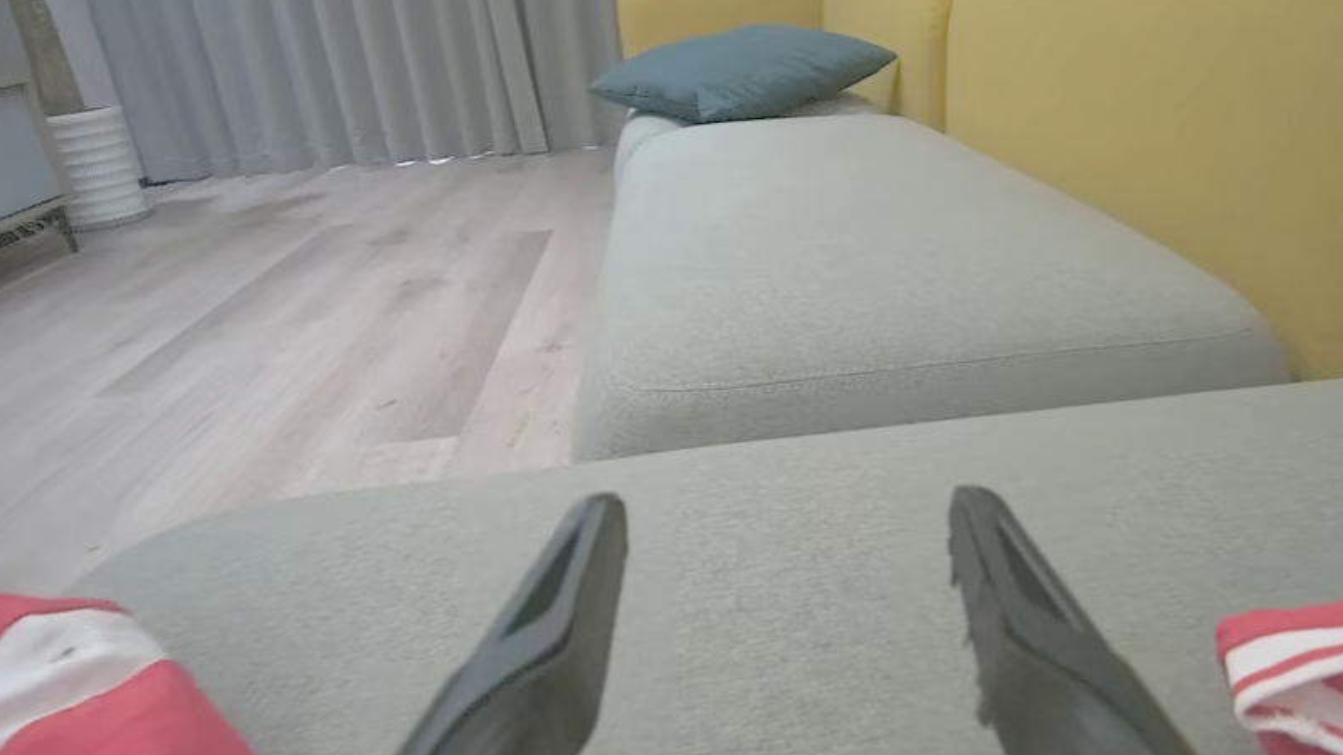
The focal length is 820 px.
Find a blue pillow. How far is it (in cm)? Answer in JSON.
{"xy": [757, 69], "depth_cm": 157.8}
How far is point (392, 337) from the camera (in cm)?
163.7
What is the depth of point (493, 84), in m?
3.33
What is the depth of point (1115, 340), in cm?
61.4
